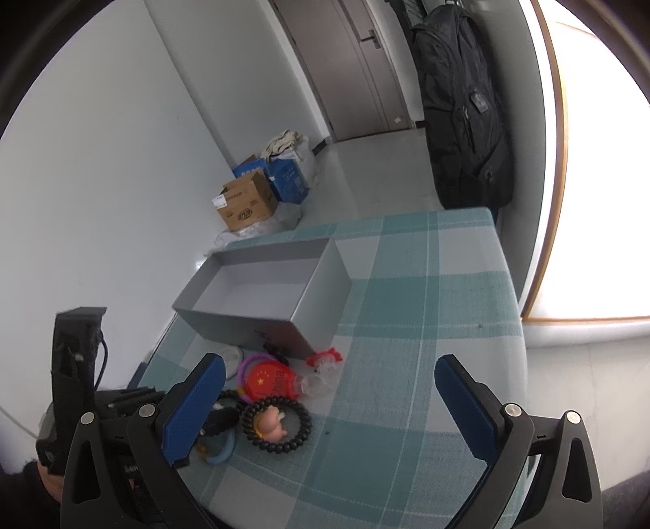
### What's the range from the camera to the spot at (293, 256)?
263 millimetres

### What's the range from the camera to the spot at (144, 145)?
775 millimetres

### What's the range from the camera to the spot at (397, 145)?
1762 millimetres

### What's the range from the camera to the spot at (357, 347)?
208 millimetres

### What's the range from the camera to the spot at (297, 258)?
264 millimetres

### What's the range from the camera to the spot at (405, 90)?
1716 millimetres

